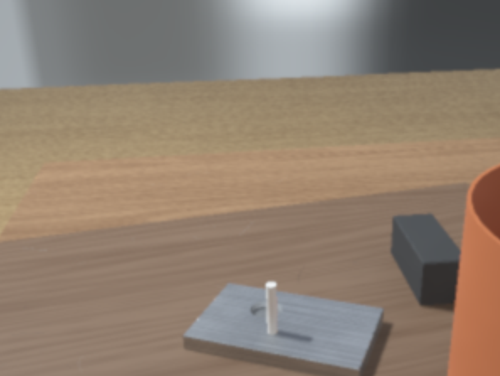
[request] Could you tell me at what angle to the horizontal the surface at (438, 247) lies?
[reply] Approx. 0°
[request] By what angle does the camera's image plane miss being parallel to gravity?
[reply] Approx. 21°
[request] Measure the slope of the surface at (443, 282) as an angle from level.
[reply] Approx. 90°
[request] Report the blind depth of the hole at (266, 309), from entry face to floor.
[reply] Approx. 0.4 cm
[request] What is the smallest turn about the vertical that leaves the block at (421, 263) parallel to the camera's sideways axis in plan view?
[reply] Approx. 87°
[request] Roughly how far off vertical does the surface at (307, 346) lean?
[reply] Approx. 90°
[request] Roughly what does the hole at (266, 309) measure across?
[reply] Approx. 1.9 cm
